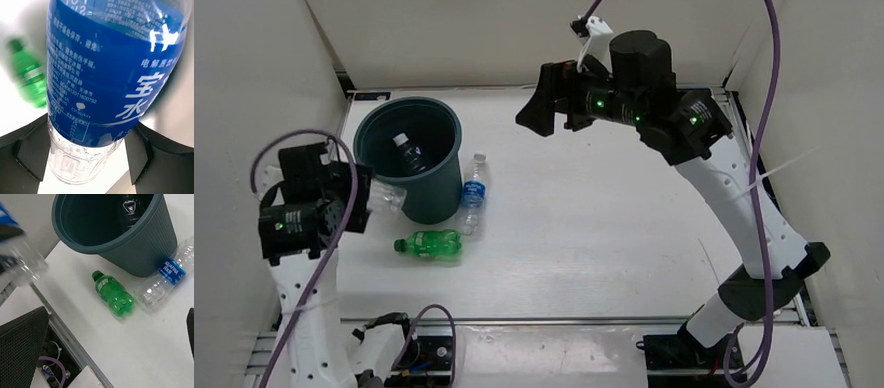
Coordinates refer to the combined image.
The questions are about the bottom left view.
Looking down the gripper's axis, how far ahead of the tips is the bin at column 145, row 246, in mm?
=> 261 mm
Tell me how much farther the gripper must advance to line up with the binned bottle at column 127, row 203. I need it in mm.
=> 389 mm
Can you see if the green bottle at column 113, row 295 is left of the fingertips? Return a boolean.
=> true
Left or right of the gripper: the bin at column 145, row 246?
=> right
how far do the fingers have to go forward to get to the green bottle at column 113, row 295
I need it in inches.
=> 10.3 in
